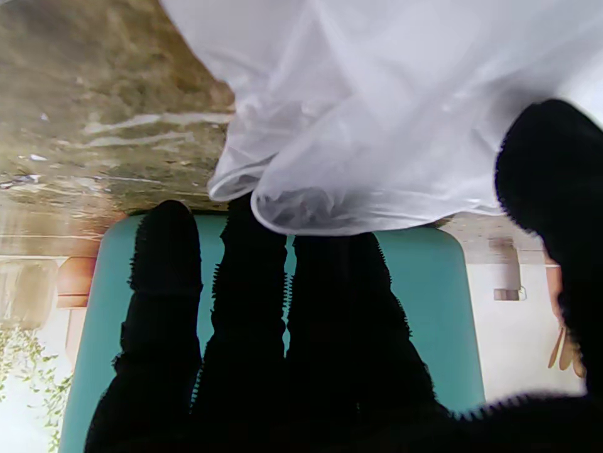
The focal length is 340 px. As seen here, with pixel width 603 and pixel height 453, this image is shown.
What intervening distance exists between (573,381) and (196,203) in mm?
685

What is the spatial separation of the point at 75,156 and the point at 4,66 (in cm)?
5.2

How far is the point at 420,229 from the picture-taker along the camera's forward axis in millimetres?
208

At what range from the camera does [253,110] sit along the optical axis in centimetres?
8.8

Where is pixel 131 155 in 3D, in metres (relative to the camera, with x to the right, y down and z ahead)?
(-0.058, -0.025, 0.121)

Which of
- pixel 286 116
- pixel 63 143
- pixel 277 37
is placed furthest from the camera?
pixel 63 143

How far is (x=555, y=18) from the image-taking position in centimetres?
5.9

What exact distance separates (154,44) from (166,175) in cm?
8.0

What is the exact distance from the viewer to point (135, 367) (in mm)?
95

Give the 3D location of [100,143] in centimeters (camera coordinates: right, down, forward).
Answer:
(-6.4, -2.7, 11.3)

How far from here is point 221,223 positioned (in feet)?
0.625

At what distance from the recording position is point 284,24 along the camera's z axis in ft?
0.205

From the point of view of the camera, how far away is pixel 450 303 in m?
0.201

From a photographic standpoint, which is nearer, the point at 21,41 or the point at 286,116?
the point at 21,41

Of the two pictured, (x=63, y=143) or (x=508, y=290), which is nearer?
(x=63, y=143)

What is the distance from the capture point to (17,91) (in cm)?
8.4

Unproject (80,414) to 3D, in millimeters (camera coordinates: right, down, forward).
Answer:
(-109, 93, 174)

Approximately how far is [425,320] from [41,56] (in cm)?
19.7

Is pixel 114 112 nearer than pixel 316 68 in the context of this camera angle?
No

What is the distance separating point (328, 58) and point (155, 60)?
0.036m

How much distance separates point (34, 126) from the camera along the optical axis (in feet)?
0.333

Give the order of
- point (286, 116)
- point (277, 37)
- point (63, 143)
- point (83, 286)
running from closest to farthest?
point (277, 37) < point (286, 116) < point (63, 143) < point (83, 286)

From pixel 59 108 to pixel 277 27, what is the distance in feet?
0.213
